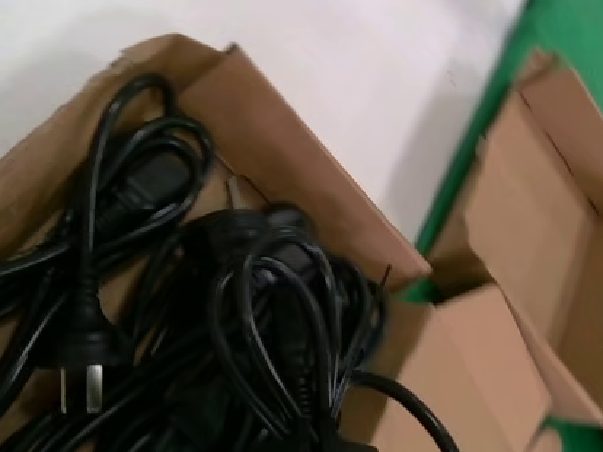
[request] Camera-to-moulded plug at (92, 378) range, in centimetres? Format: JSON
[reply] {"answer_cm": 23.6}
[request] Camera-to-spot at (460, 285) range, in centimetres? Format: JSON
[reply] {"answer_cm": 40.0}
[request] Camera-to-spot at (353, 287) range, in centimetres? Format: JSON
[reply] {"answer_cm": 31.2}
[request] Camera-to-spot at (22, 413) range, in centimetres? Format: JSON
[reply] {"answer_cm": 24.1}
[request] Camera-to-spot at (584, 302) range, in centimetres? Format: JSON
[reply] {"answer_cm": 53.0}
[request] Camera-to-spot at (408, 433) range, in centimetres? Format: JSON
[reply] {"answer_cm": 33.2}
